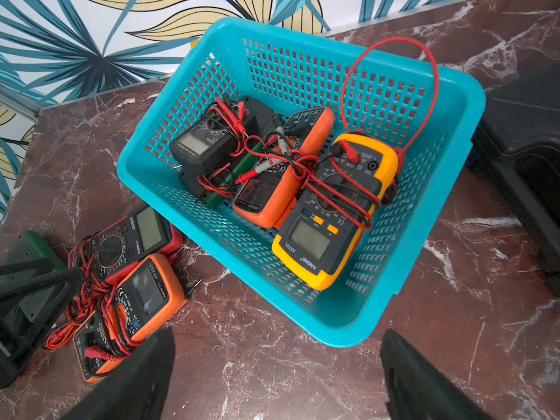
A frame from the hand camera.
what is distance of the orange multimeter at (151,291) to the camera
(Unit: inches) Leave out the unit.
12.4
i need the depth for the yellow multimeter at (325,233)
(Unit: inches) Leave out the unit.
8.9
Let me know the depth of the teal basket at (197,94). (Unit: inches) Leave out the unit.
13.9
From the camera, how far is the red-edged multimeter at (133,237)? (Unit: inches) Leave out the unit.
14.1
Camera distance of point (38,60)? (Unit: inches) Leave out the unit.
19.3
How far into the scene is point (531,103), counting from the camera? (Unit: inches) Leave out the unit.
9.6
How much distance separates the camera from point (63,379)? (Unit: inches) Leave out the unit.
14.1
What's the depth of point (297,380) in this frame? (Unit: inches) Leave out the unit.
11.2
